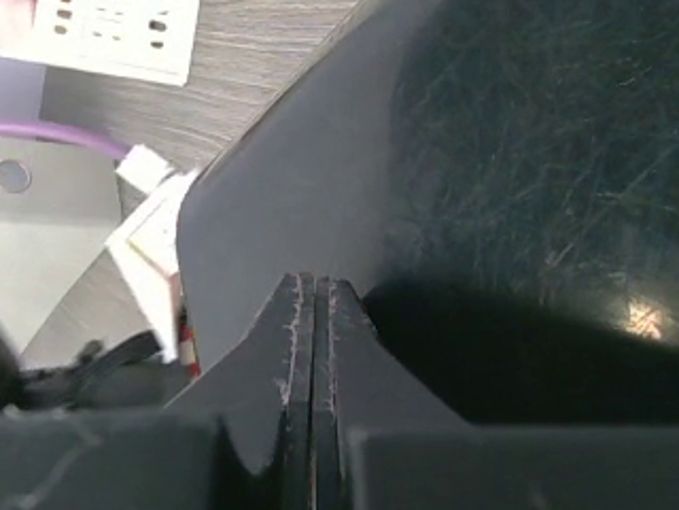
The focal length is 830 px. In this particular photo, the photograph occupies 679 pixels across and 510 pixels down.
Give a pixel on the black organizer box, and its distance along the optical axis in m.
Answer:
[673, 109], 0.110 m

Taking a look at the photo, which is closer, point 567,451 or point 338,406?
point 567,451

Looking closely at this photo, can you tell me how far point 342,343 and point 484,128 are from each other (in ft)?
0.160

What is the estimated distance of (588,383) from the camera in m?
0.120

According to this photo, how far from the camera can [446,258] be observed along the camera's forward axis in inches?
5.62

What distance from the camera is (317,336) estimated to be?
4.45 inches

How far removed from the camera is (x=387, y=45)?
0.158m

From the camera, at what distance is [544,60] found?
12.8cm

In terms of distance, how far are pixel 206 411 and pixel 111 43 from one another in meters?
0.584

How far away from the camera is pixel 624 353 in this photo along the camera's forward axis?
115 mm

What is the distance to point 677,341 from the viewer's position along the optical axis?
0.109 meters

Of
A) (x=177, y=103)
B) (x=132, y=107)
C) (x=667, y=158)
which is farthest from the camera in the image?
(x=132, y=107)

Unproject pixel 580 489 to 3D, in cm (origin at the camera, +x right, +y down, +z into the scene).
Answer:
(1.0, 0.9, 3.4)

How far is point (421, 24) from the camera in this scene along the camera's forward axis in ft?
0.494

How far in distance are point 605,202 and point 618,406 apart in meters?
0.028

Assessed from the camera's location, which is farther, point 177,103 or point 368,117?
point 177,103

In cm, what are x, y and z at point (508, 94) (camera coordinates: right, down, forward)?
(2.7, -2.6, 13.3)

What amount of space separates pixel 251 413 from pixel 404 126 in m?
0.080
